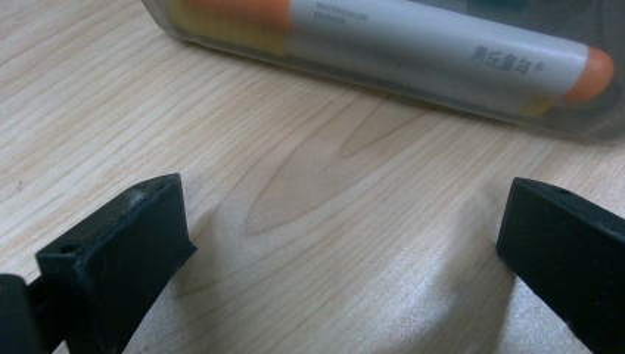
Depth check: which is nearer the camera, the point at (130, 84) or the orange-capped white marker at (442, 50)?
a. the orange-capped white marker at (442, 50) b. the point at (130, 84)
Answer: a. the orange-capped white marker at (442, 50)
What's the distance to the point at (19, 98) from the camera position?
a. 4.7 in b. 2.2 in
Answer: a. 4.7 in
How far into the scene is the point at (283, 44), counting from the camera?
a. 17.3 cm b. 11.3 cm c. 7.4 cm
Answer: b. 11.3 cm
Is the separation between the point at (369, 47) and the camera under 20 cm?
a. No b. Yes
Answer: b. Yes
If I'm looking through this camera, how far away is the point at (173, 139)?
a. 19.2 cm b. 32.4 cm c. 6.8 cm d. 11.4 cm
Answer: d. 11.4 cm
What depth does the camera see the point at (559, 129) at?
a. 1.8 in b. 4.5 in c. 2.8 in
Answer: b. 4.5 in
